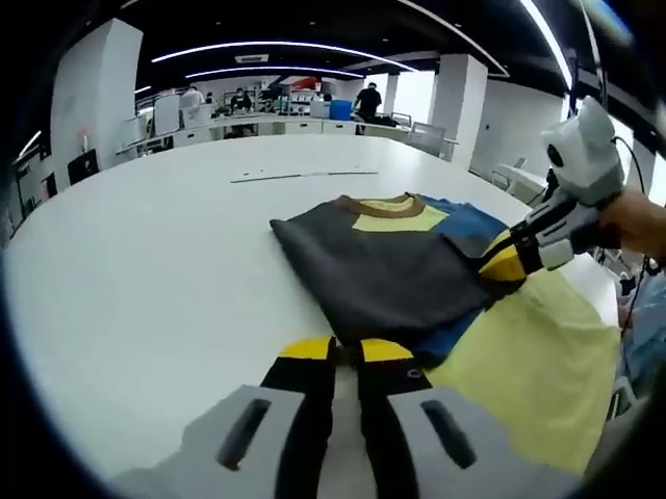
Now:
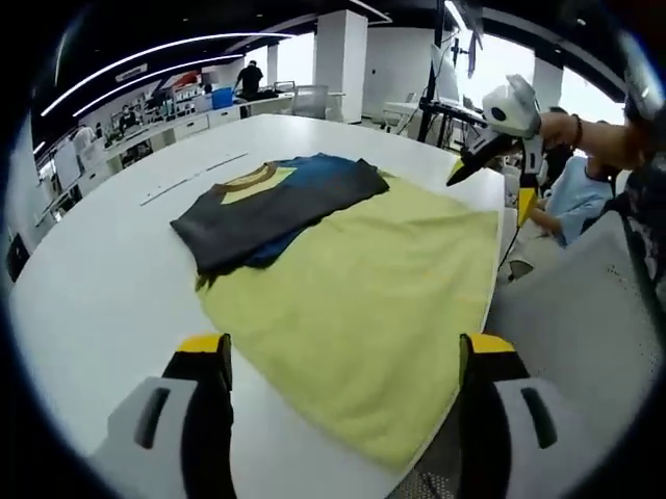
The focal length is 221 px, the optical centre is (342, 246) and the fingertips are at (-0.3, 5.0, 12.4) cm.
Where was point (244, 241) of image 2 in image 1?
[398, 304]
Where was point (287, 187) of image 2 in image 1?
[444, 239]
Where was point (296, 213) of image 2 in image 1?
[465, 285]
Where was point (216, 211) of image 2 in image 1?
[347, 235]
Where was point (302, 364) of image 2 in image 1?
out of view
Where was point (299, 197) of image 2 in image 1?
[463, 259]
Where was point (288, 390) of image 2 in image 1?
out of view
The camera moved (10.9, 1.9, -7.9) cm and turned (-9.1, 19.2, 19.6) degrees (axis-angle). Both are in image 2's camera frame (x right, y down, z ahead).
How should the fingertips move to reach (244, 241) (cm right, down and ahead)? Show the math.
In image 1: (398, 304)
Lens distortion: too large to triangulate
Estimated depth ≈ 23.5 cm
Right of the camera ≈ -11.3 cm
Down from the camera ≈ -0.5 cm
Offset = (right, down, depth) - fingertips = (-11.3, -0.5, 23.5) - (-0.3, 5.0, 12.4) = (-11.0, -5.5, 11.1) cm
Between the fingers? no
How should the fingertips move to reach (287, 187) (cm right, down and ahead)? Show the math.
In image 1: (444, 239)
Lens distortion: too large to triangulate
Estimated depth ≈ 33.0 cm
Right of the camera ≈ -8.6 cm
Down from the camera ≈ -9.2 cm
Offset = (right, down, depth) - fingertips = (-8.6, -9.2, 33.0) - (-0.3, 5.0, 12.4) = (-8.3, -14.2, 20.6) cm
Between the fingers? no
